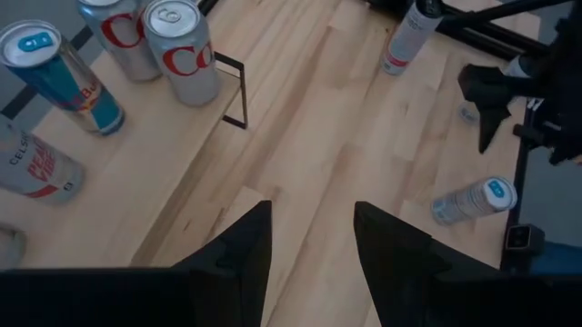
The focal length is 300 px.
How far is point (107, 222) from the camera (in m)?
0.33
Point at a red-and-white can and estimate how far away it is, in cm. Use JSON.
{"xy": [423, 17], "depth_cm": 49.5}
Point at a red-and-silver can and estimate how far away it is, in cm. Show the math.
Location: (176, 25)
Endpoints: (155, 57), (211, 46)
Size in pixels = sqrt((211 - 155)**2 + (57 - 46)**2) = 57 px
Real size ~ 5.9 cm
Distance from the camera = focal length * real size / size in pixels = 300 * 5.9 / 57 = 31.1 cm
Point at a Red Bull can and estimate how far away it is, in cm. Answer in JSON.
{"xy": [39, 55], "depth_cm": 24.9}
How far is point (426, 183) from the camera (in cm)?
55.7
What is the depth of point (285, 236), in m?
0.50
